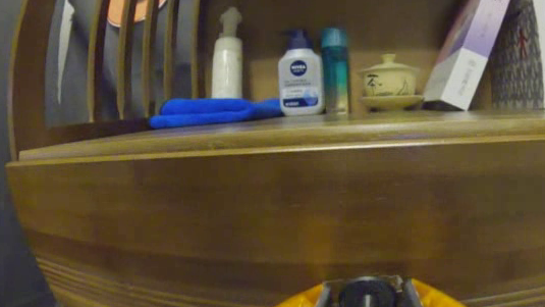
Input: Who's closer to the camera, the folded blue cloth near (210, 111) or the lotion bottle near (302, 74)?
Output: The folded blue cloth is the nearer one.
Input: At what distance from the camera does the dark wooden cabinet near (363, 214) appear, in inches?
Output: That's 5.0 inches.
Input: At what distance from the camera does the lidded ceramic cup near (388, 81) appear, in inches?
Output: I'd estimate 14.2 inches.
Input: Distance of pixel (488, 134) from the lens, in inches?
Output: The camera is 4.3 inches from pixel (488, 134).
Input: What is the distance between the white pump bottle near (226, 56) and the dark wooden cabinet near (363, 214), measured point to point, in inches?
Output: Roughly 15.4 inches in a straight line.
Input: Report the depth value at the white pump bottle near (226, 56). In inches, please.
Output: Around 17.9 inches.
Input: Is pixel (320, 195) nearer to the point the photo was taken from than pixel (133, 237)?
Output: Yes.
